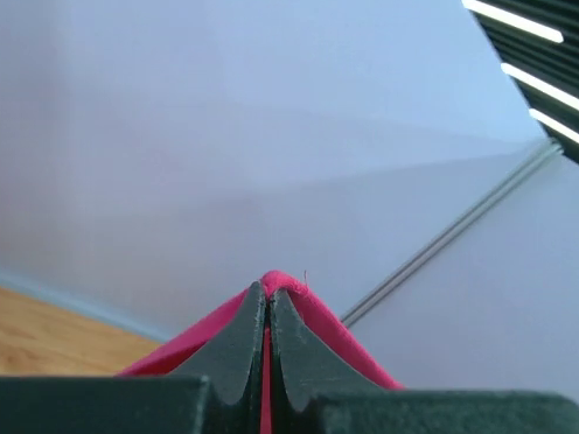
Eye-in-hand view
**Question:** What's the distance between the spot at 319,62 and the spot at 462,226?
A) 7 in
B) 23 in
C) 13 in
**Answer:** B

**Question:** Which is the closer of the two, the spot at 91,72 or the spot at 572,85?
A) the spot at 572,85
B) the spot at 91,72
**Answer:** B

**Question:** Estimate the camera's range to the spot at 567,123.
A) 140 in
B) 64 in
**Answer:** A

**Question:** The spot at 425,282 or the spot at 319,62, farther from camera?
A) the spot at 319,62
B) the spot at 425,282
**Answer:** B

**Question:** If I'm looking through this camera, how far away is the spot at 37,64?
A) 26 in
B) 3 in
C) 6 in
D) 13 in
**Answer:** A

